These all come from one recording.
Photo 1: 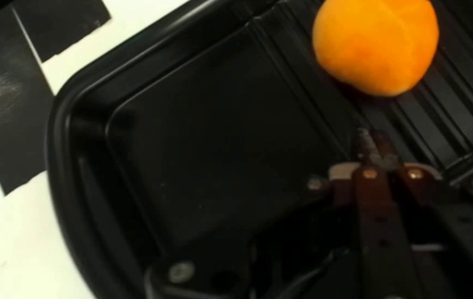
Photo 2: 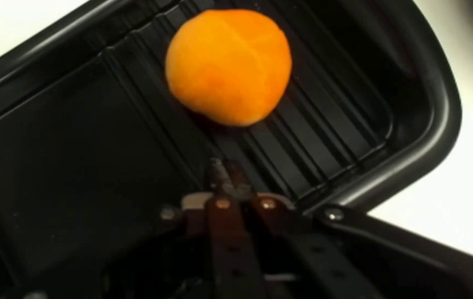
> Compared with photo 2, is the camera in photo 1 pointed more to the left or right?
left
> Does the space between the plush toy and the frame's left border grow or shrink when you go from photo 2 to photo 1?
grow
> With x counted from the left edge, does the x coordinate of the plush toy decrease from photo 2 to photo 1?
no
